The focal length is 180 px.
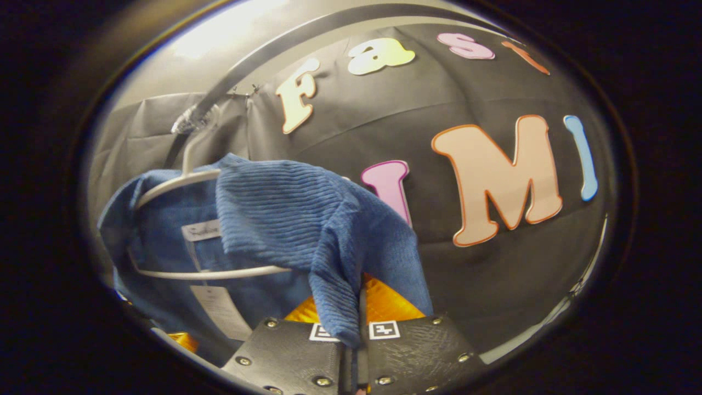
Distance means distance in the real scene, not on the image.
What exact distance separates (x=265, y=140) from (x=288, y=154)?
7.45 inches

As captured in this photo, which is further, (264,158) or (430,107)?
(264,158)

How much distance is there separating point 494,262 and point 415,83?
573 millimetres

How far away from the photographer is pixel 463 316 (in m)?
0.332

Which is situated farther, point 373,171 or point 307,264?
point 373,171

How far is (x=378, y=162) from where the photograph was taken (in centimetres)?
42.6

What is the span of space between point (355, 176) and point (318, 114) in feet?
0.903

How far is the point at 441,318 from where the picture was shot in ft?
0.197

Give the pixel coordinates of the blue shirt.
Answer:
(285,214)

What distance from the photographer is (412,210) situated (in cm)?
40.1

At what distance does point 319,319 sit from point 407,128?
439 millimetres

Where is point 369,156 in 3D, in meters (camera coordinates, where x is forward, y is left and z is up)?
(0.437, -0.044, 0.133)

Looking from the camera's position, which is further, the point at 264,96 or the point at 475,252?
the point at 264,96

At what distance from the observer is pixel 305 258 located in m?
0.099

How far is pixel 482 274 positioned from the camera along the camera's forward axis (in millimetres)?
321

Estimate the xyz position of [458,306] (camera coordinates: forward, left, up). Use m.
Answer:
(0.345, -0.300, -0.335)

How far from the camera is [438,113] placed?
0.336 metres

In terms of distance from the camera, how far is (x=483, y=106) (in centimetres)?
27.6
